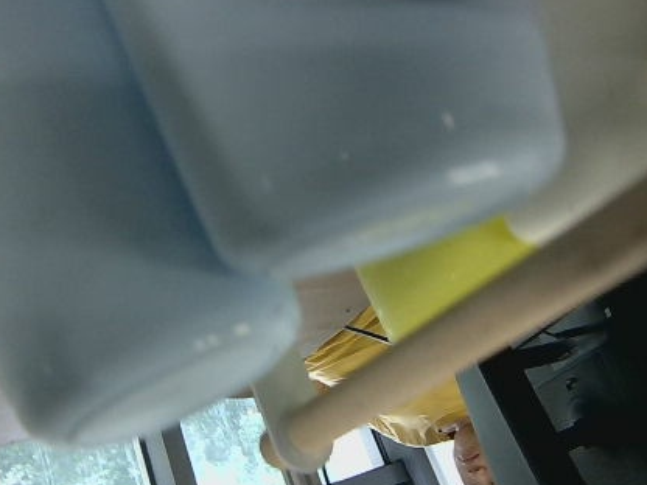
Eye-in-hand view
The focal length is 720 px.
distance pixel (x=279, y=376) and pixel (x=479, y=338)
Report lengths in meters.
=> 0.076 m
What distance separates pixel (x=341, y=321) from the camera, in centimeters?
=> 73.9 cm
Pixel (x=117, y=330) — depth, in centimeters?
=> 11.3 cm
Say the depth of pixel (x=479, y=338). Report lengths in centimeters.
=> 15.0 cm
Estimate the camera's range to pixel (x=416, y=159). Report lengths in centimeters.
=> 9.4 cm
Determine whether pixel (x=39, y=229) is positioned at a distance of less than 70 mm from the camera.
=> nope
